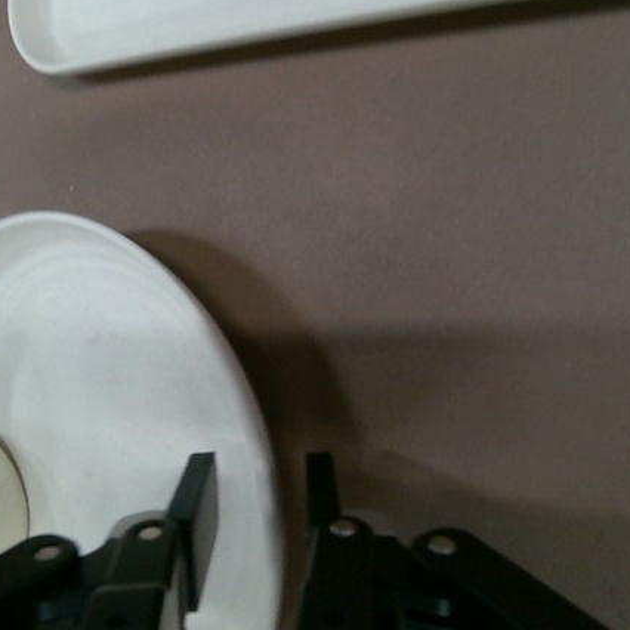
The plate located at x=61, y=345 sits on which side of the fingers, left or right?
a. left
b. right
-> a
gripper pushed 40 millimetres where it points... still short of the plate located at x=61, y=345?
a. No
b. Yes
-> b
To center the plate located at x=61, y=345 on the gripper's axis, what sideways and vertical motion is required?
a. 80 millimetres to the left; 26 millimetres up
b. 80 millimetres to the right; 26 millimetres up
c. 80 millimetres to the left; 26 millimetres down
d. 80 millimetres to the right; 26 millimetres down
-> a
